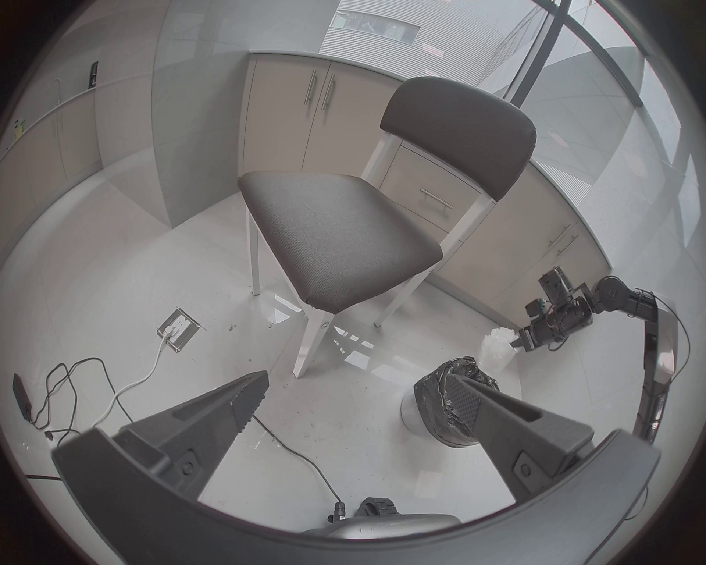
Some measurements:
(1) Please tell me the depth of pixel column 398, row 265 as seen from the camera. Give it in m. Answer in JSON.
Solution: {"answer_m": 0.316}
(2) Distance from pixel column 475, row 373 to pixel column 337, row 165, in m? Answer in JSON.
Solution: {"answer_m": 0.945}
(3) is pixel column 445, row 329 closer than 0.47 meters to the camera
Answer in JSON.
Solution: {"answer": false}
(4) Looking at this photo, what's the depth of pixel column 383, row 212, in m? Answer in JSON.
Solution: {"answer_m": 0.422}
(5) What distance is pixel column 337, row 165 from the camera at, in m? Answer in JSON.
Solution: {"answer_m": 0.750}
